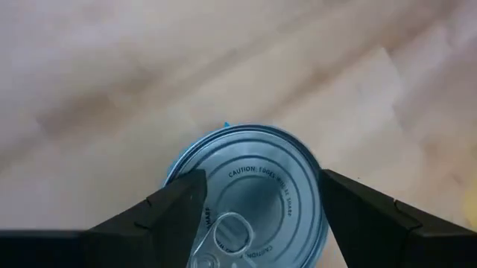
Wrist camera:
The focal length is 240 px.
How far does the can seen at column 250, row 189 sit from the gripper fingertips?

~0.9 centimetres

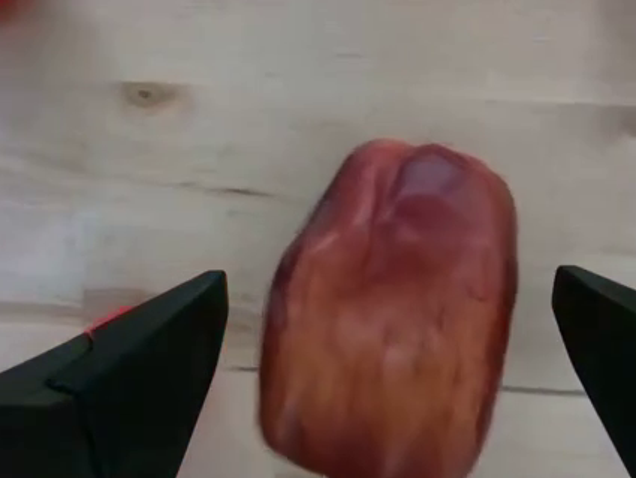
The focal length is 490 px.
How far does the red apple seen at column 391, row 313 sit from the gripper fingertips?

~1.4 centimetres

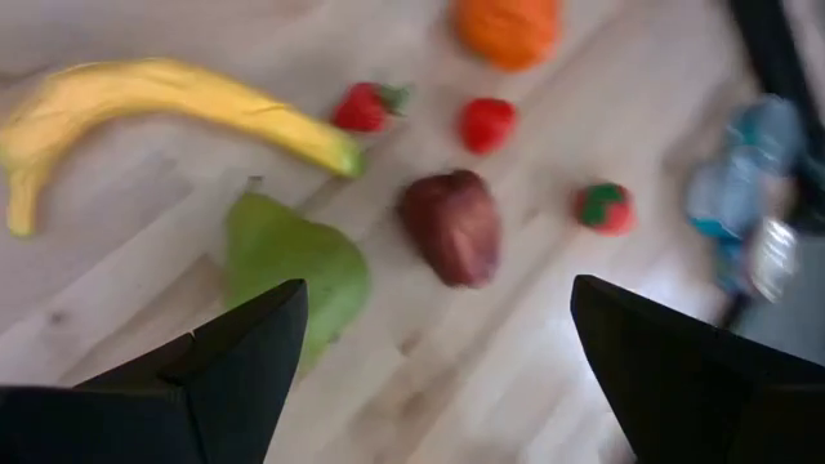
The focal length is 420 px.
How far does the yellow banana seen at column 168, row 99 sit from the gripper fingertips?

~18.1 centimetres

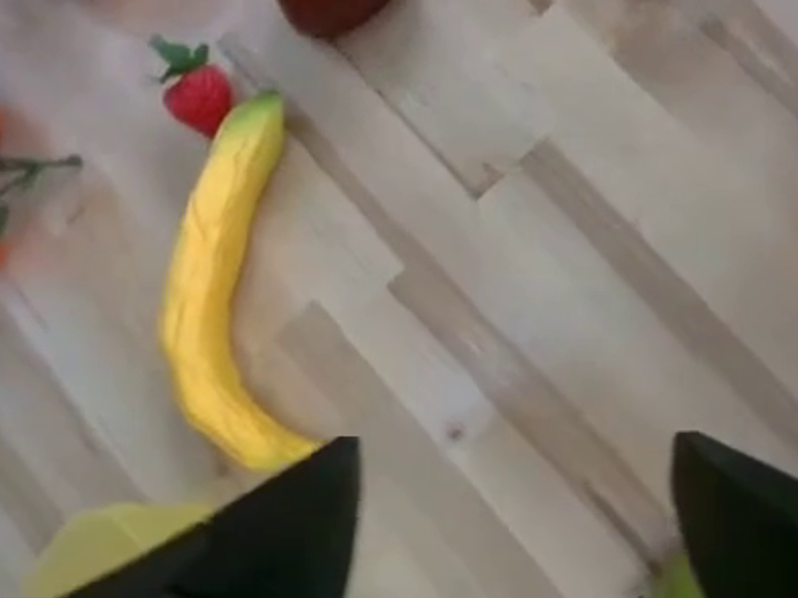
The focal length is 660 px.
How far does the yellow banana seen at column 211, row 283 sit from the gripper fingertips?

~23.3 centimetres

